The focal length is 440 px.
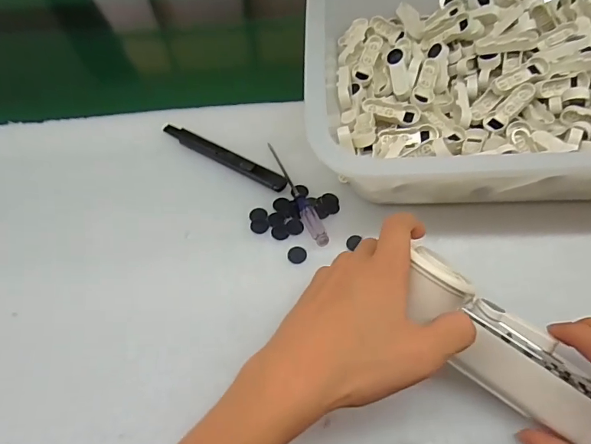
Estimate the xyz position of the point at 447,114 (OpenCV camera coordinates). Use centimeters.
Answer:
(13.2, -9.3, 38.0)

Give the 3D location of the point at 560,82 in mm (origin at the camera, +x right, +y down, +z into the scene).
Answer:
(227, -119, 371)

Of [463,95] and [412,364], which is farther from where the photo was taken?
[463,95]

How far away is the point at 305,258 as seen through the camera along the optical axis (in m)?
0.347

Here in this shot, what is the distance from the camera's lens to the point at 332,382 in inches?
8.36

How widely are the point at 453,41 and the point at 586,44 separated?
0.370 feet

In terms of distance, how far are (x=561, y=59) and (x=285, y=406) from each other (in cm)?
36.5

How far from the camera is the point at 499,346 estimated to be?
10.25 inches

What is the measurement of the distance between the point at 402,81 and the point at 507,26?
4.55 inches

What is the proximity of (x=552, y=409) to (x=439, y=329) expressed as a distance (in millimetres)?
96

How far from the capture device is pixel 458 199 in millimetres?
344

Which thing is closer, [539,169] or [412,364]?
[412,364]

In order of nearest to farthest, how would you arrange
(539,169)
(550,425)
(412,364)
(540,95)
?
(412,364) → (550,425) → (539,169) → (540,95)

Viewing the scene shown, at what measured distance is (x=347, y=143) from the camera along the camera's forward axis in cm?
34.5

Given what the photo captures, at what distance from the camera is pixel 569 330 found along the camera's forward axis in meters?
0.251

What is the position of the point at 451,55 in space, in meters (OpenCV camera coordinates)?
(0.143, -0.153, 0.402)

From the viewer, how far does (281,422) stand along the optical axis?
0.676 ft

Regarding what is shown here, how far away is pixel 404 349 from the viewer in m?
0.220

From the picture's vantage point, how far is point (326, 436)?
0.894 feet

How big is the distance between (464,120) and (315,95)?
133 millimetres

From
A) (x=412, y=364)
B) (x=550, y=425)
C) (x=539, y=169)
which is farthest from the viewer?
(x=539, y=169)

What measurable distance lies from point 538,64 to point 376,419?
320 millimetres

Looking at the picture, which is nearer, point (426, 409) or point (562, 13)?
point (426, 409)
